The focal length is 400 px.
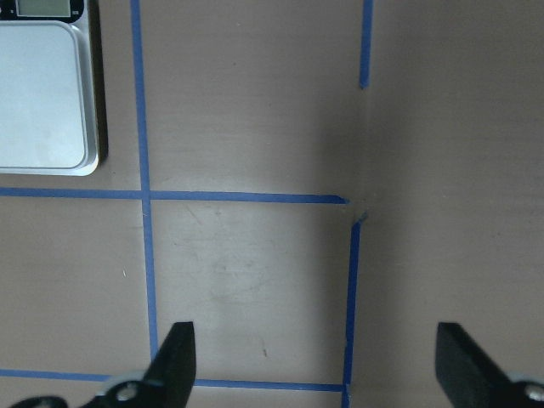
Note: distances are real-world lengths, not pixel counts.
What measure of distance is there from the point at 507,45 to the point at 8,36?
1.635 feet

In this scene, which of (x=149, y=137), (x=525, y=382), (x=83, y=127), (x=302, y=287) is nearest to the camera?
(x=525, y=382)

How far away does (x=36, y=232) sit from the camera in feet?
1.507

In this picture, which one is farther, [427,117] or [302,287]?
[302,287]

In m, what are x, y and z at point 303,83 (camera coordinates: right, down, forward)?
(0.025, -0.125, 0.416)

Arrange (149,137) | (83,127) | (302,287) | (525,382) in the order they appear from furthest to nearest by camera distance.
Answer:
1. (302,287)
2. (149,137)
3. (83,127)
4. (525,382)

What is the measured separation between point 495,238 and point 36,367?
22.75 inches

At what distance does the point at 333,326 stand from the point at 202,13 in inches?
14.81

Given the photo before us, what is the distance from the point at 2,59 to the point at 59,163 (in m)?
0.115

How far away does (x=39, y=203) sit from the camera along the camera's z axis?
0.452 meters

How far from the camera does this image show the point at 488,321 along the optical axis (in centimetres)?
46.9

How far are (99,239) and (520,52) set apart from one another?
1.632ft

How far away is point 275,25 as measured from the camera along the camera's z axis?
40.4 centimetres

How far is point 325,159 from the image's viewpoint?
43.3cm

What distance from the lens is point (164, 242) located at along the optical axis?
45.9 cm

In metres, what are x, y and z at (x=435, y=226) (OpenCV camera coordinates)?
(0.175, 0.027, 0.446)

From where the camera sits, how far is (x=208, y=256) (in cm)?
46.1

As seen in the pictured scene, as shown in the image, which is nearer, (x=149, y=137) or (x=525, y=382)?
(x=525, y=382)

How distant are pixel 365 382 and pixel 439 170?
0.272 metres

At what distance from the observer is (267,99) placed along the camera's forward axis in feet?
1.380

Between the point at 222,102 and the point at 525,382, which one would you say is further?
the point at 222,102

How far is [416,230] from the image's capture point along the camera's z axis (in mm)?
447

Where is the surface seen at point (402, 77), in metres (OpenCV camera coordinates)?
(0.128, -0.130, 0.412)
